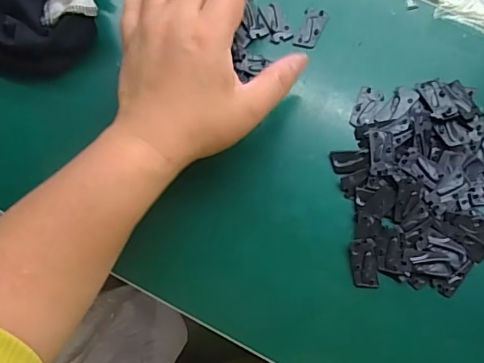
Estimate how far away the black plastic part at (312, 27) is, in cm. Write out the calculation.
Opposite edges: (320, 9), (301, 48)
Actual size: about 3.4 cm
Size in pixels = sqrt((320 - 301)^2 + (48 - 9)^2) = 43 px
Focal length: about 490 px
Depth = focal length * actual size / size in pixels = 490 * 3.4 / 43 = 38.7 cm
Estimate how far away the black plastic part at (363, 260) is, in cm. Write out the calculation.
Opposite edges: (361, 239), (365, 288)
Actual size: about 3.6 cm
Size in pixels = sqrt((365 - 361)^2 + (288 - 239)^2) = 49 px
Depth = focal length * actual size / size in pixels = 490 * 3.6 / 49 = 36.0 cm
